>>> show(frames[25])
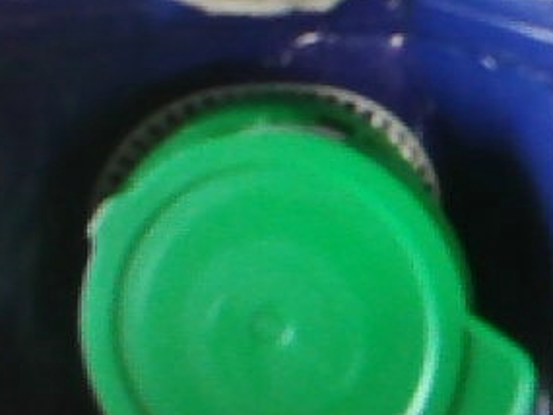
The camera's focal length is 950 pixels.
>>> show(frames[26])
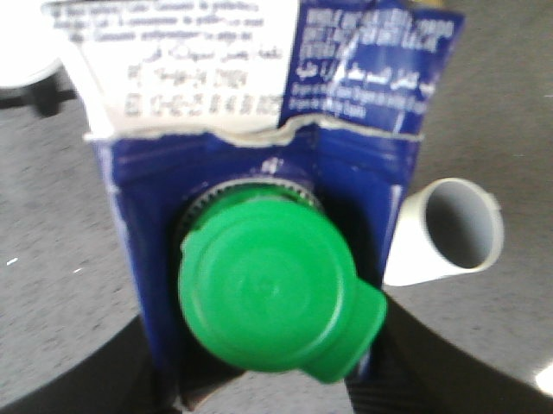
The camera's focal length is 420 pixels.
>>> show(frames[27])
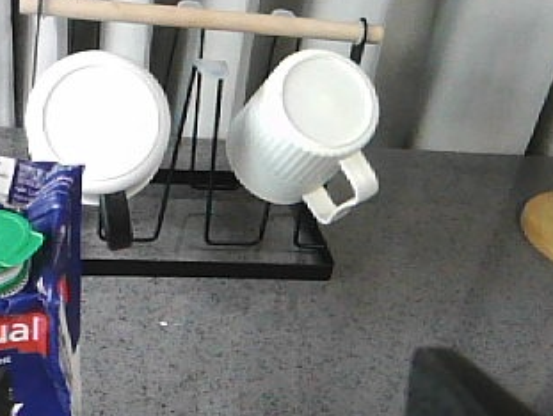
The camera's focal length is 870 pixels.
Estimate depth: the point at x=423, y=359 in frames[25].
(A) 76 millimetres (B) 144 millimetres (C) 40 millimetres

A

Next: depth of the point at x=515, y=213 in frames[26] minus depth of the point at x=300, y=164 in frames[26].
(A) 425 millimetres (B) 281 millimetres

A

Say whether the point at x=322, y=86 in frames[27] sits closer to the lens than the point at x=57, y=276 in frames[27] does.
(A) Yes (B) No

B

